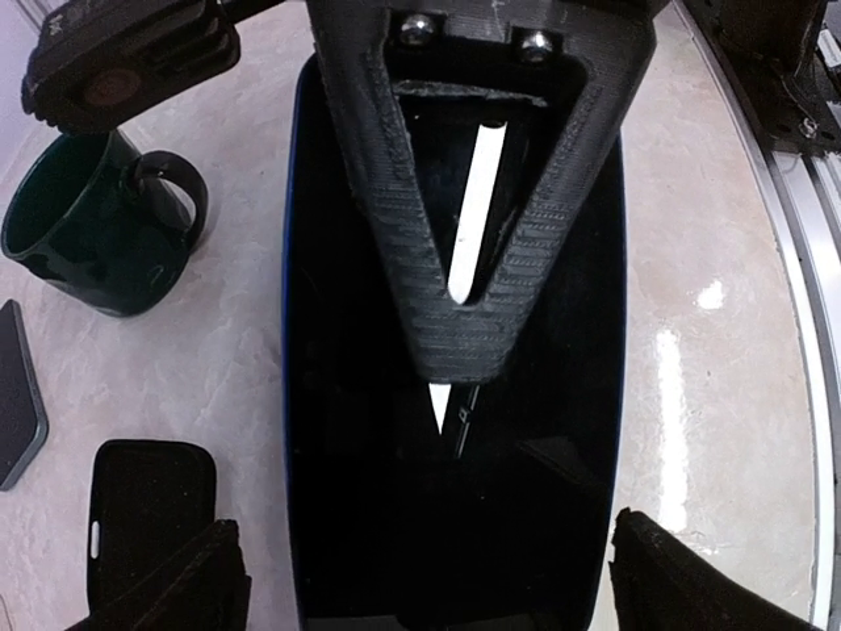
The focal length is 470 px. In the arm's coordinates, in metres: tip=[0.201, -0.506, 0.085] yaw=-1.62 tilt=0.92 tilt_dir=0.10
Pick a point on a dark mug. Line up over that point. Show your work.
Dark mug: at (95, 224)
Going straight down, the gripper lands at: (427, 546)
Error right in the picture: about -0.152 m
Error up in the picture: about 0.121 m
Picture right, in the arm's axes = (cos(yaw), sin(yaw)) = (cos(-1.62), sin(-1.62)) = (-0.049, -0.999)
Picture up, in the arm's axes = (-sin(yaw), cos(yaw)) = (0.999, -0.049)
Move = error right * picture right + error up * picture up = -0.152 * (-0.049, -0.999) + 0.121 * (0.999, -0.049) = (0.128, 0.146) m
Target = tip + move = (0.201, -0.506) + (0.128, 0.146) = (0.329, -0.360) m
Length of the move = sqrt(0.128^2 + 0.146^2) = 0.194 m
Lined up already (within 0.02 m)? 0.194 >= 0.02, so no
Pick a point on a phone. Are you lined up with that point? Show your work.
Phone: at (24, 427)
Going straight down, the gripper lands at: (427, 546)
Error right in the picture: about -0.272 m
Error up in the picture: about 0.038 m
Picture right, in the arm's axes = (cos(yaw), sin(yaw)) = (cos(-1.62), sin(-1.62)) = (-0.049, -0.999)
Picture up, in the arm's axes = (-sin(yaw), cos(yaw)) = (0.999, -0.049)
Move = error right * picture right + error up * picture up = -0.272 * (-0.049, -0.999) + 0.038 * (0.999, -0.049) = (0.051, 0.270) m
Target = tip + move = (0.201, -0.506) + (0.051, 0.270) = (0.252, -0.236) m
Length of the move = sqrt(0.051^2 + 0.270^2) = 0.275 m
Lined up (within 0.02 m)? 0.275 >= 0.02, so no
